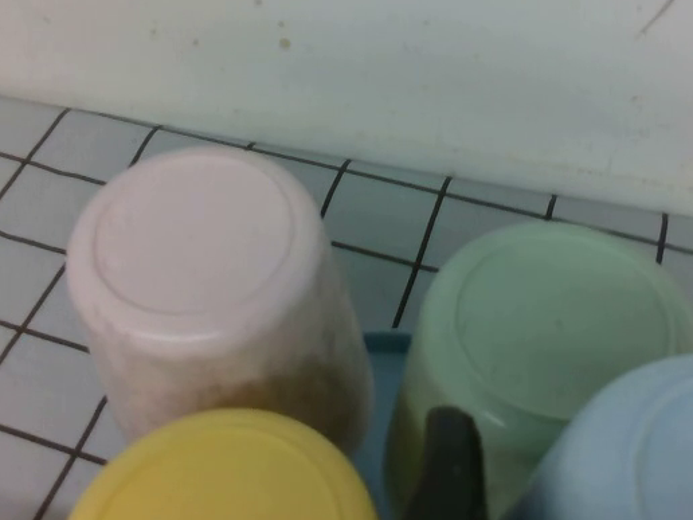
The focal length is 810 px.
[INFO] camera depth of pixel (167, 39): 33.1 centimetres
[INFO] pixel (341, 246) range from camera: 33.0 centimetres
[INFO] pixel (180, 444) / pixel (536, 70) distance: 19.7 centimetres
[INFO] pixel (180, 444) vs pixel (536, 70) nearer: pixel (180, 444)
[INFO] camera depth of pixel (438, 28): 28.8 centimetres
